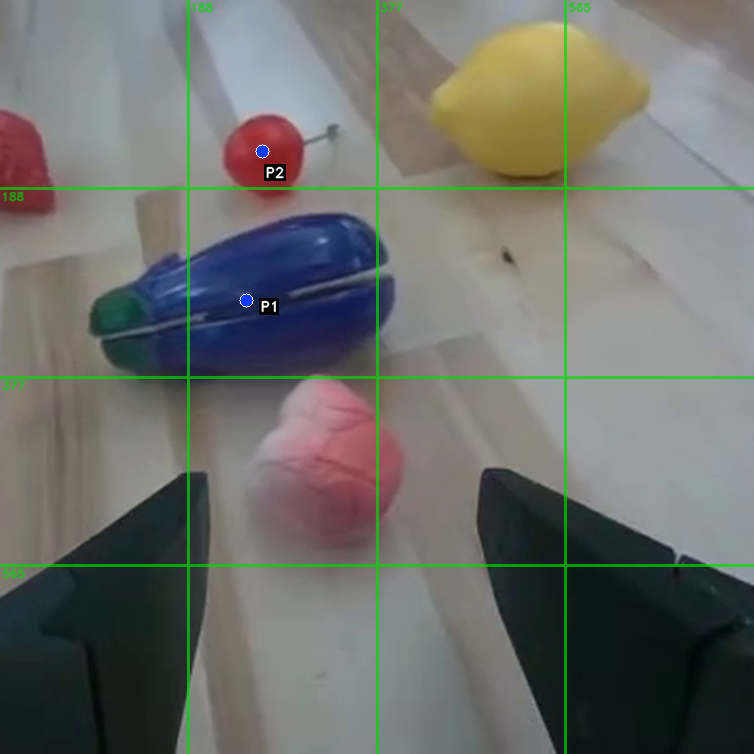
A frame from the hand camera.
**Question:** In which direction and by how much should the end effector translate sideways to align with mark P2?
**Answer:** left 0.7 inches

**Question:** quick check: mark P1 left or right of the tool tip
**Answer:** left

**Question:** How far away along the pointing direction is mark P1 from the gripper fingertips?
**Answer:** 2.2 inches

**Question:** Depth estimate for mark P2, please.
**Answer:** 8.3 inches

